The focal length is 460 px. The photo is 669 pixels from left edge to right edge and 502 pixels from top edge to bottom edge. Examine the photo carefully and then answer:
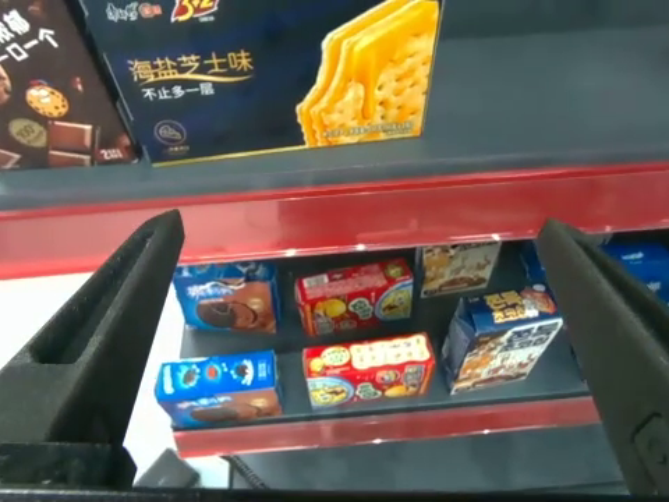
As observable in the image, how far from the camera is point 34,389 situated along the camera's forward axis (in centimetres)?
7.1

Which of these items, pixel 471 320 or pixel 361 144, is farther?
pixel 471 320

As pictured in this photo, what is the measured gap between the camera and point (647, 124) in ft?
0.901

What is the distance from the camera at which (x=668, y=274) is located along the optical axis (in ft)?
1.835

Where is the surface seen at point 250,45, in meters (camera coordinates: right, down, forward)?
(-0.037, -0.091, 0.204)

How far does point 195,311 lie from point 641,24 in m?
0.527

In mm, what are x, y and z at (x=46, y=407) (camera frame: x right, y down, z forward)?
(-44, 24, 69)

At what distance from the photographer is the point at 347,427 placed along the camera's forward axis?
1.885ft

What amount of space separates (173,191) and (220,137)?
0.038 metres

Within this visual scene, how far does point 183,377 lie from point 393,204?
0.367 m

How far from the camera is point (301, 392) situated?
0.570 m

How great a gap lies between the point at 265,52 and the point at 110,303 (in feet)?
0.505

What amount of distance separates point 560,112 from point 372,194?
13.3cm

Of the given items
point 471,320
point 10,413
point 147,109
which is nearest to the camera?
point 10,413

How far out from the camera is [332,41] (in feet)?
0.683

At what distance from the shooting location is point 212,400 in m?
0.508

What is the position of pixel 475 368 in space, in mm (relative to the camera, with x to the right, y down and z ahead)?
(166, 137, 537)

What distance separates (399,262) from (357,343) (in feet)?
0.377

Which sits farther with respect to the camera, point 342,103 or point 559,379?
point 559,379

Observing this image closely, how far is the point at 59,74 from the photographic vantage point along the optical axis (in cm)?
20.9

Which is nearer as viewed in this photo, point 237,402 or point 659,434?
point 659,434

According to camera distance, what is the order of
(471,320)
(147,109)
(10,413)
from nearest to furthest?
(10,413) < (147,109) < (471,320)

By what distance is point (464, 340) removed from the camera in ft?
1.642
